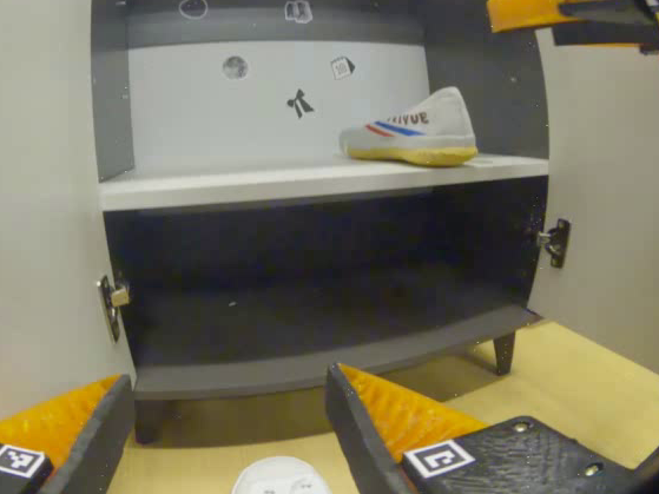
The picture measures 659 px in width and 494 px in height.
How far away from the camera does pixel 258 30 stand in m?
0.494

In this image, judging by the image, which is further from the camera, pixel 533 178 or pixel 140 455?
pixel 533 178

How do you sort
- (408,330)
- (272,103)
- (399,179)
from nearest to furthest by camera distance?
(399,179), (408,330), (272,103)

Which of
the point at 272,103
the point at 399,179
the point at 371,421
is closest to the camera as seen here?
the point at 371,421

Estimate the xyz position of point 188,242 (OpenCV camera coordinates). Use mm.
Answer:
(-209, -5, 534)

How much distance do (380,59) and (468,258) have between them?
40.2 centimetres

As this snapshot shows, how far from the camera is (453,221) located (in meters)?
0.610

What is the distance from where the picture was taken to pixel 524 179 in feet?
1.445

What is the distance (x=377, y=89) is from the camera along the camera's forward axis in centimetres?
59.4

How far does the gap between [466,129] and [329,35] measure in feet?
1.166

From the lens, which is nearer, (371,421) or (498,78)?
(371,421)

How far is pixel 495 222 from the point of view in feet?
1.681

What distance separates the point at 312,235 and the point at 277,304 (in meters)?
0.154

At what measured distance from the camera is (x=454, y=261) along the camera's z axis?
60.9 centimetres

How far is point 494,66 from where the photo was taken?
1.526 ft

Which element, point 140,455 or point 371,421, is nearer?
point 371,421

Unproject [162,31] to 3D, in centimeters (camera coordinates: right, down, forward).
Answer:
(-23.9, -37.3, 44.3)

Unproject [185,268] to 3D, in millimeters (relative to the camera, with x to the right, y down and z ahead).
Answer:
(-218, 42, 549)

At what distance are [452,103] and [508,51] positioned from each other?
0.228m

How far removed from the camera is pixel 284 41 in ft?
1.689

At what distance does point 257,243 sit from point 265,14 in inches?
16.54

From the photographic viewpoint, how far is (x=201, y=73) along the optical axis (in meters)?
0.490

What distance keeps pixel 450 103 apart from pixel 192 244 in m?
0.416
